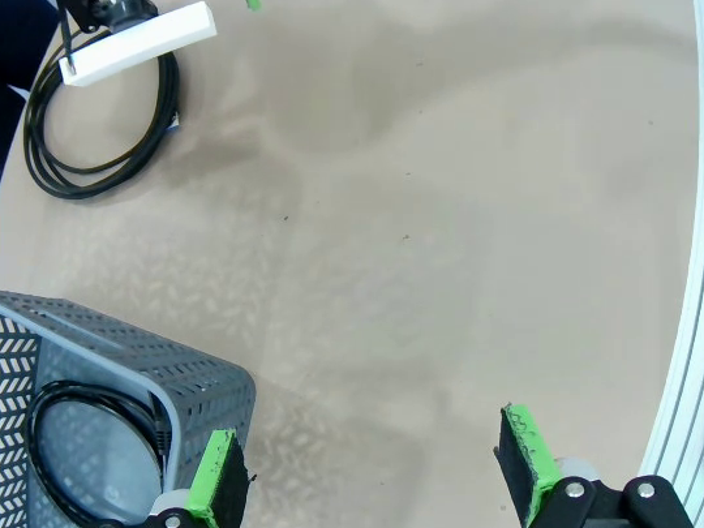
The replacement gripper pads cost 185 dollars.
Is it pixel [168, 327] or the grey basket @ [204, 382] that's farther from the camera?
Pixel [168, 327]
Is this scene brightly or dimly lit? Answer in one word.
Brightly
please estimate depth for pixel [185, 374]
24.1 cm
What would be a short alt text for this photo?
Gripper above basket and coiled cables
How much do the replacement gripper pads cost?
The replacement gripper pads cost 185 dollars.
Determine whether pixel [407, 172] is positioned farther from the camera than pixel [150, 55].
Yes
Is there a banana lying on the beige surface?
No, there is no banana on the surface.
